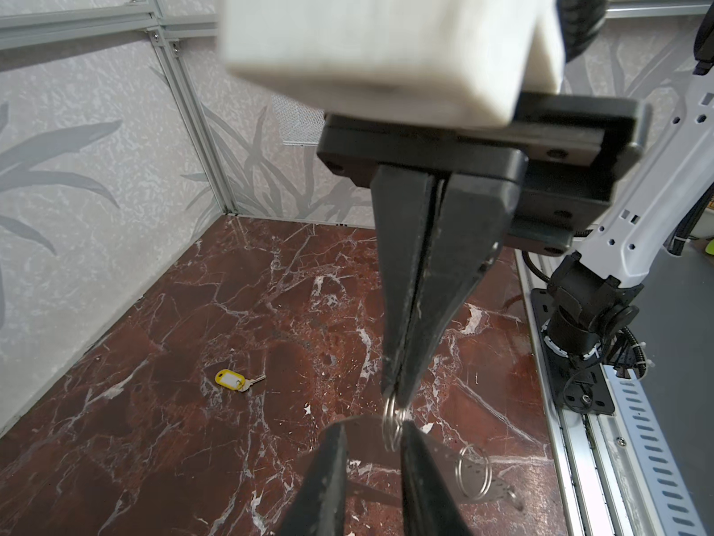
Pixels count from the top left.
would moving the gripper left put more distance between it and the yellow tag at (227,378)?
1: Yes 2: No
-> 2
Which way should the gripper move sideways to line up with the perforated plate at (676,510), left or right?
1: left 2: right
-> 2
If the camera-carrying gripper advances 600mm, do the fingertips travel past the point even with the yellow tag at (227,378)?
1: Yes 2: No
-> 1
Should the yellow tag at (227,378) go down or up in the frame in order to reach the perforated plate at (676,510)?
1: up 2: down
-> 2
